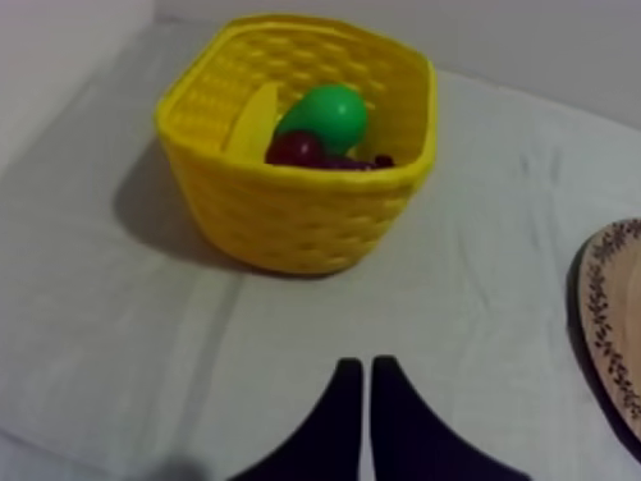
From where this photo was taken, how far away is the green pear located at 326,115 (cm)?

Roughly 40.9 cm from the viewpoint.

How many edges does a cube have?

Twelve edges

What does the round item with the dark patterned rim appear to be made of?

It appears to be made of wood.

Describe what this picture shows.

A yellow basket holding what look like toy fruits sits on a pale cloth-covered surface, with part of a round patterned item at the right and dark gripper fingers at the bottom.

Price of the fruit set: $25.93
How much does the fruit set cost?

The fruit set costs $25.93.

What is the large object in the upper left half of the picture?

A yellow basket

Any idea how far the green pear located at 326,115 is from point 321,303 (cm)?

I get 16.2 cm.

